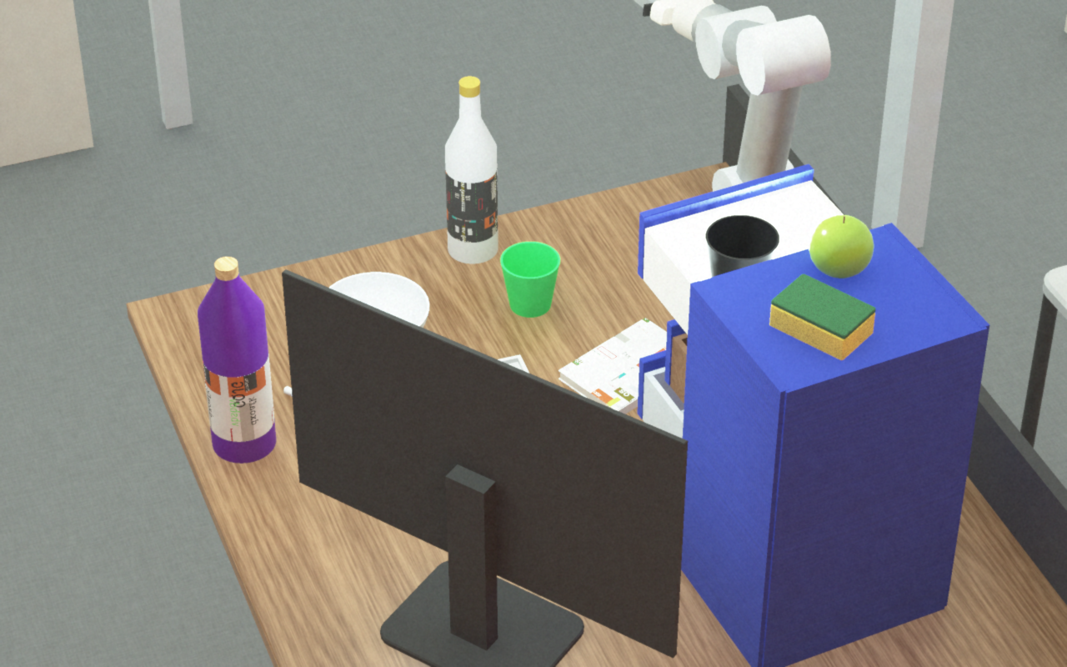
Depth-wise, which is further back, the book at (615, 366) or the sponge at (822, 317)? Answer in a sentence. In this photo, of the book at (615, 366) and the sponge at (822, 317), the more distant one is the book.
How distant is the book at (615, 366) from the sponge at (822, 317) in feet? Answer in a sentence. As the crow flies, the sponge at (822, 317) to the book at (615, 366) is 2.4 feet.
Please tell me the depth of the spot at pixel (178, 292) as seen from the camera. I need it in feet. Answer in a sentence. The distance between the camera and the spot at pixel (178, 292) comes out to 12.0 feet.
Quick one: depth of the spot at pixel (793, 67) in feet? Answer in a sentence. Looking through the camera, the spot at pixel (793, 67) is about 11.0 feet away.
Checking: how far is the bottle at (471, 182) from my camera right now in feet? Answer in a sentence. Seen from the camera, the bottle at (471, 182) lies at a depth of 11.8 feet.
